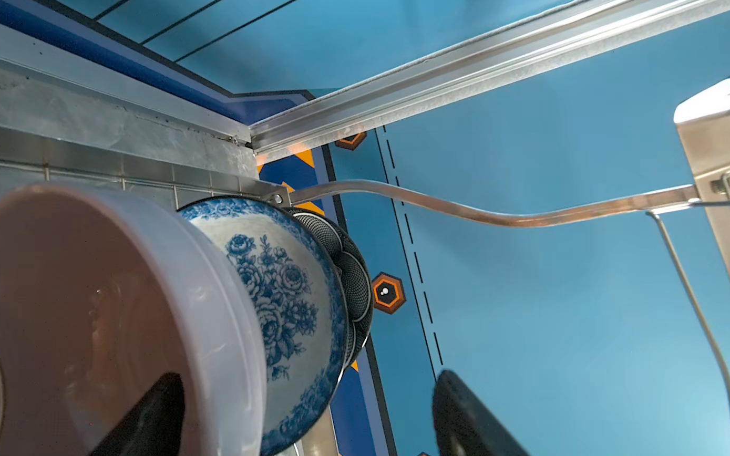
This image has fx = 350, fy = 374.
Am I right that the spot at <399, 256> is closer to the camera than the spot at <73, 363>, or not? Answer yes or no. No.
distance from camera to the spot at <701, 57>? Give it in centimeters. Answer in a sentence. The camera is 38.1 centimeters from the spot at <701, 57>.
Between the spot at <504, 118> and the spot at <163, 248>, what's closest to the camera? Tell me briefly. The spot at <163, 248>, it seems.
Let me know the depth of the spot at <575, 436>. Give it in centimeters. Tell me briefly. Roughly 42.5 centimeters.
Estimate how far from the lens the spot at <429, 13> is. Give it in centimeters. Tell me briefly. 31.2 centimeters, roughly.
